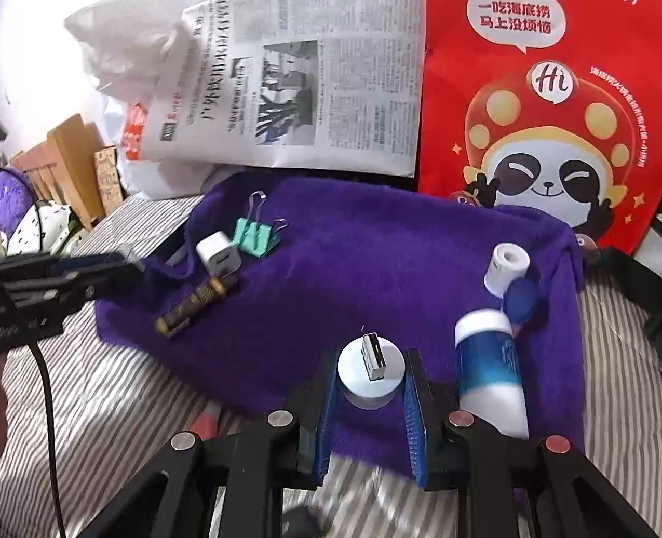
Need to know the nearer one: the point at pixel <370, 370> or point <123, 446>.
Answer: The point at pixel <370, 370>
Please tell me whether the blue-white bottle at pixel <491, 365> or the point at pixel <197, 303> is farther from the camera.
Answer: The point at pixel <197, 303>
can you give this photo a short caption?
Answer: a robot gripper at work over a purple cloth scattered with small items.
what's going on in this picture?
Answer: a robot gripper is holding a round white object over a purple cloth with a few small items on it, with a newspaper and a red bag with a cartoon panda behind.
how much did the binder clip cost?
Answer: i can't tell its price from a photo.
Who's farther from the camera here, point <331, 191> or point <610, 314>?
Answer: Point <331, 191>
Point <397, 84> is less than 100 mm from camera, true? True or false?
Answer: False
